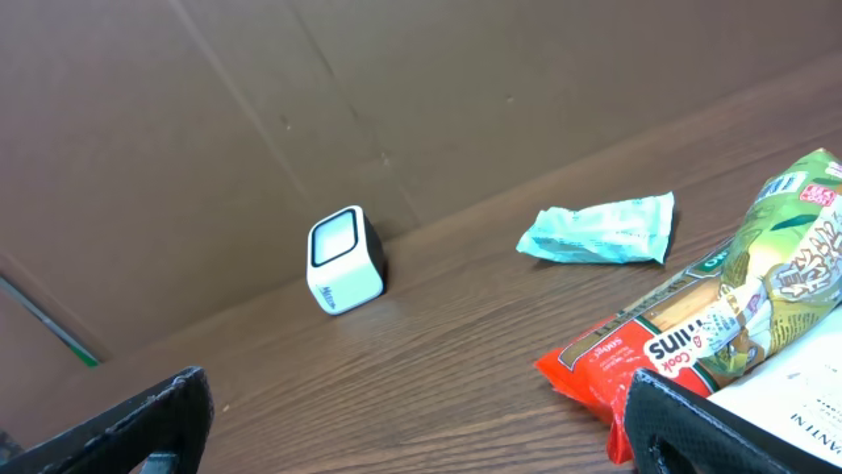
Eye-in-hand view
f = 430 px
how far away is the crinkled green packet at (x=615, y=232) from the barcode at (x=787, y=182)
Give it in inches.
6.0
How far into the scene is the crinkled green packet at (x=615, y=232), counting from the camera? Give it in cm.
38.0
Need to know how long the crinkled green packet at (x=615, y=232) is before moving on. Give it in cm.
12.2
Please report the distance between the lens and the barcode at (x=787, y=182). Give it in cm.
23.3
